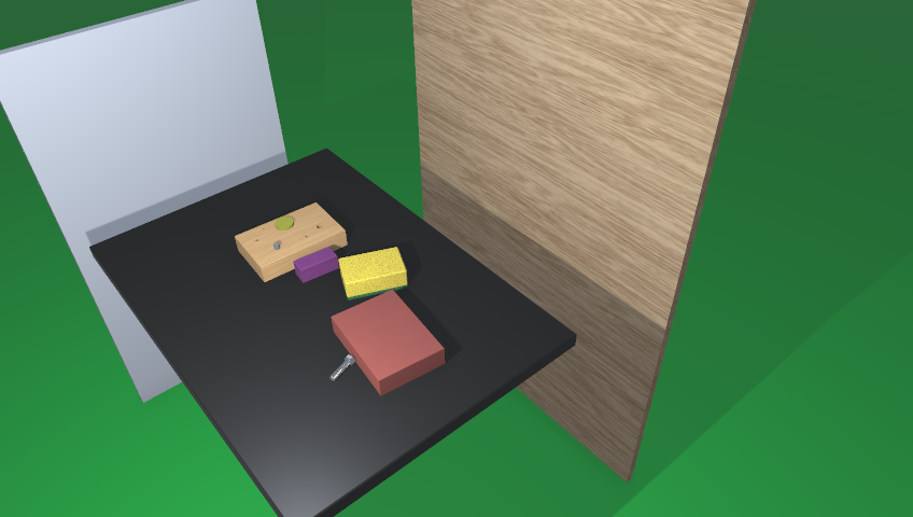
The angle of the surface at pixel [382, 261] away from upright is 90°.
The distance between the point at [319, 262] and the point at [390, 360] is 277 mm.
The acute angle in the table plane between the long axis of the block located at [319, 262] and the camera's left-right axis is 34°.
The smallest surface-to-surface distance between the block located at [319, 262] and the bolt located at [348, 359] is 207 mm.
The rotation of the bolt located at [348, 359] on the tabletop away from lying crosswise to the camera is 58°.
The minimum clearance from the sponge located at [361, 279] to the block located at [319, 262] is 18 mm.
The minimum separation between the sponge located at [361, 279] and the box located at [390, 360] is 34 mm.
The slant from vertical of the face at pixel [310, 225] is 90°.
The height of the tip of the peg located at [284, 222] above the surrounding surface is 6 mm.
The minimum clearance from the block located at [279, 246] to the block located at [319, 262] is 14 mm.
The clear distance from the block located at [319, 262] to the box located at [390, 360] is 139 mm.
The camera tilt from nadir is 49°.
